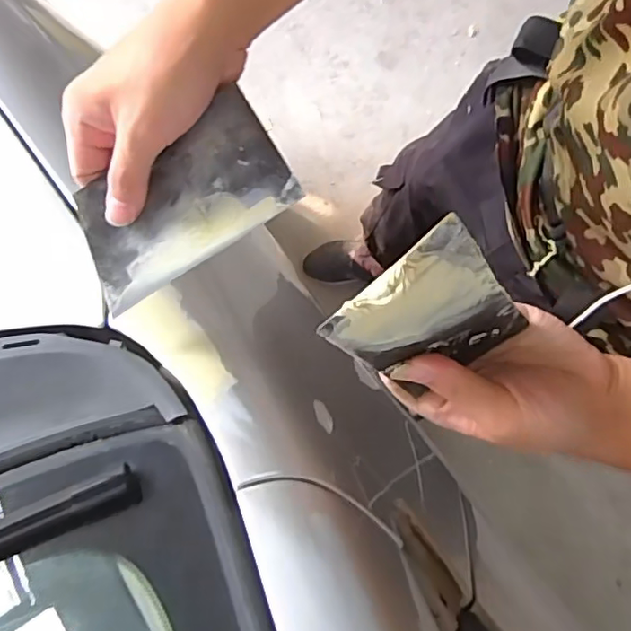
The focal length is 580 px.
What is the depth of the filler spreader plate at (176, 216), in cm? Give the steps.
Endpoints: (90, 253), (271, 139)
Actual span ≈ 12.3 cm
Span in the image = sqrt((271 - 90)^2 + (253 - 139)^2) = 214 px
Depth = focal length * actual span / span in the image = 580 * 12.3 / 214 = 33.3 cm
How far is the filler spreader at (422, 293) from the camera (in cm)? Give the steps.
Endpoints: (328, 343), (465, 226)
Actual span ≈ 8.7 cm
Span in the image = sqrt((465 - 328)^2 + (343 - 226)^2) = 180 px
Depth = focal length * actual span / span in the image = 580 * 8.7 / 180 = 28.0 cm
